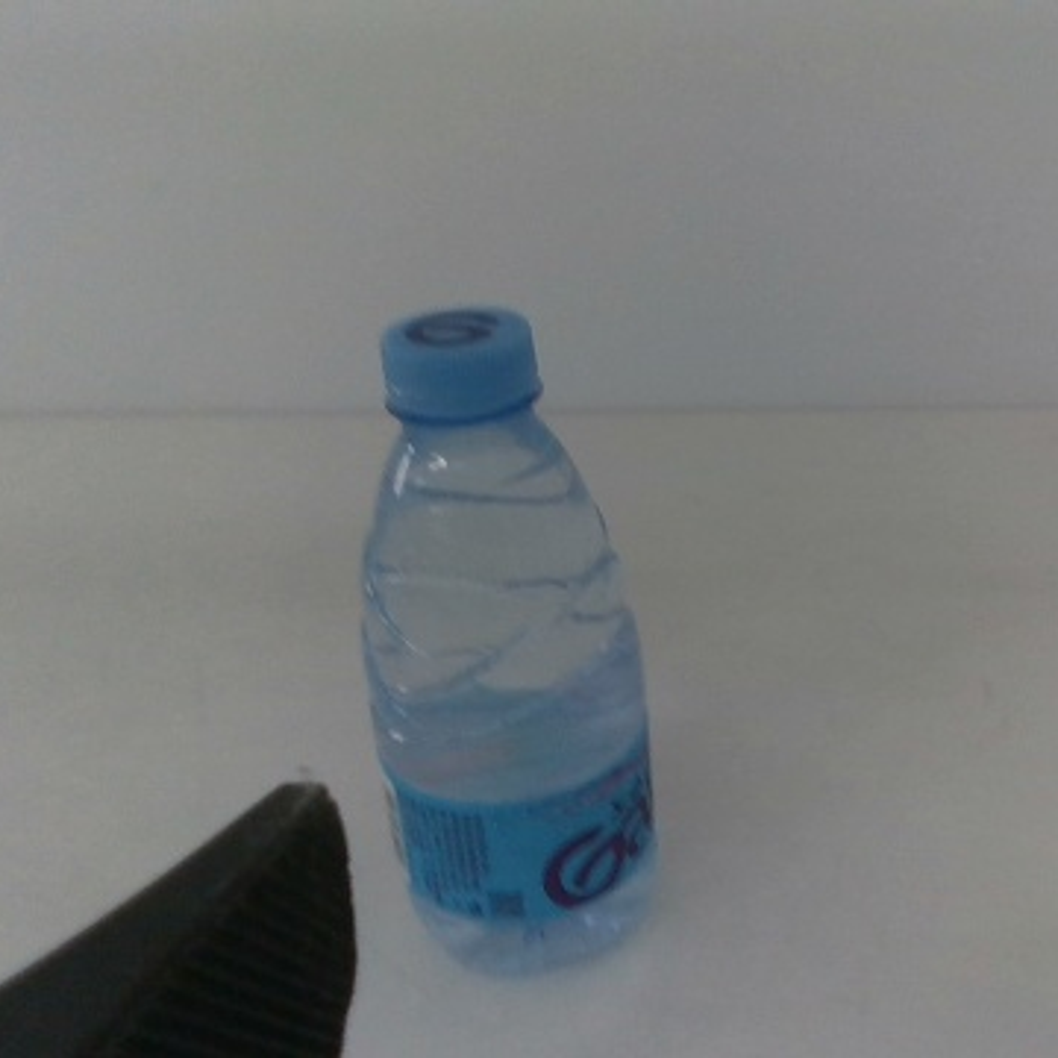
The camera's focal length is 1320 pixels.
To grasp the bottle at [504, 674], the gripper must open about 6.3 centimetres.
